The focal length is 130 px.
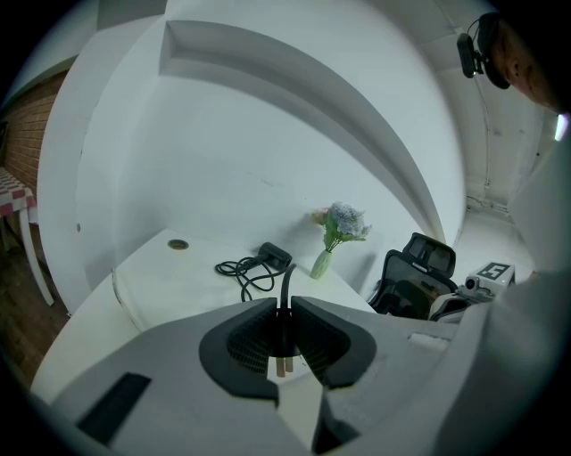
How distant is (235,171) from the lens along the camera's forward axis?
0.446 metres

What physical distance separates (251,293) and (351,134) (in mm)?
782

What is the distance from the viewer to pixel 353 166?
1.975 ft

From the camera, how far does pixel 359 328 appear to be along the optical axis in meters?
0.056

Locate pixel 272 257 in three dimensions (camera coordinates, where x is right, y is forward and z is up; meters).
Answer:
(-0.048, 0.485, -0.110)

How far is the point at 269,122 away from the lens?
42.7cm

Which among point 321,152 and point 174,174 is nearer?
point 174,174

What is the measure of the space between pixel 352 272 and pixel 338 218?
614 millimetres

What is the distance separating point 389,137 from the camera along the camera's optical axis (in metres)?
0.491

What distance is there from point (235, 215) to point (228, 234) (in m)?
0.084

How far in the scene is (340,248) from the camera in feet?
2.398

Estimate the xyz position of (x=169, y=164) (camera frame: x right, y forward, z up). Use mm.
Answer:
(-405, 361, 223)

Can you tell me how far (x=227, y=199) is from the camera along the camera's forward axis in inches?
18.33

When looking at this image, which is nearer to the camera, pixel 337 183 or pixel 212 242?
pixel 212 242

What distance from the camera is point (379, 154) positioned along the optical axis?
2.088ft

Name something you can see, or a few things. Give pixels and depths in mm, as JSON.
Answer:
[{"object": "plug", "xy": [283, 345], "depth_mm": 92}]

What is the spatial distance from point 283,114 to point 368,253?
950mm

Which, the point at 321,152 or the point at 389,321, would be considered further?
the point at 321,152
